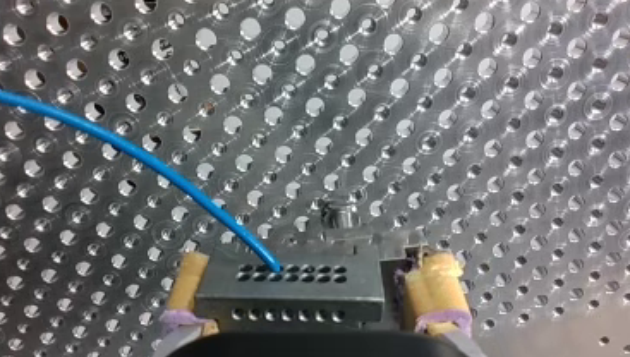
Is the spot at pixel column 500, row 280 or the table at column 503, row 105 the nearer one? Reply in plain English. It looks like the table at column 503, row 105 is nearer.
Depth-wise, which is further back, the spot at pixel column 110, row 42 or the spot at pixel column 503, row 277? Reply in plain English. It would be the spot at pixel column 503, row 277.
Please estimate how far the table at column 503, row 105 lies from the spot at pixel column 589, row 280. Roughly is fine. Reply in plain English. 5 inches or so.
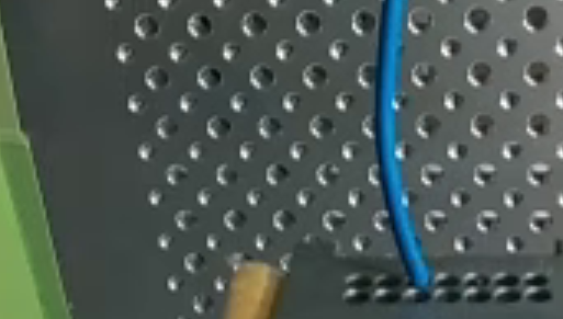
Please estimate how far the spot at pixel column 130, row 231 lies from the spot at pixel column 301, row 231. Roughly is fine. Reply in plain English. 3 inches or so.
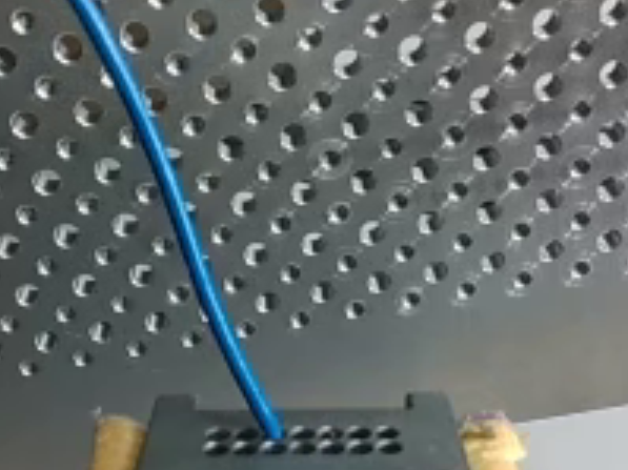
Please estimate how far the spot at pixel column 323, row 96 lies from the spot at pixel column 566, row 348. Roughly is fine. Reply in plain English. 5 inches or so.
